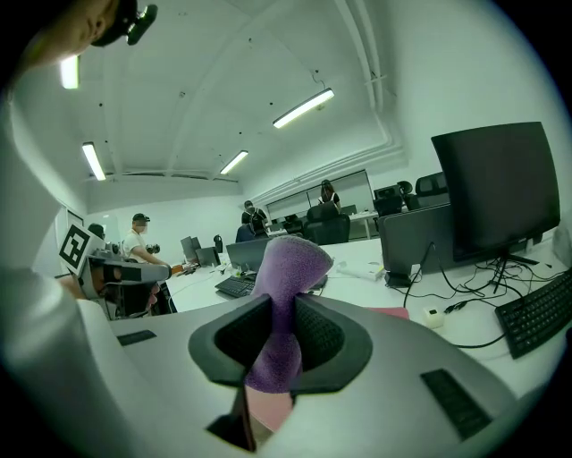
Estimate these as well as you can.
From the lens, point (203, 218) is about 397.6 cm away.
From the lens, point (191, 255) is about 165.2 cm away.
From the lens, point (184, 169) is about 354.9 cm away.
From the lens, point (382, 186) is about 269.3 cm away.
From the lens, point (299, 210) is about 435.8 cm away.
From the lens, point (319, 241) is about 138.8 cm away.
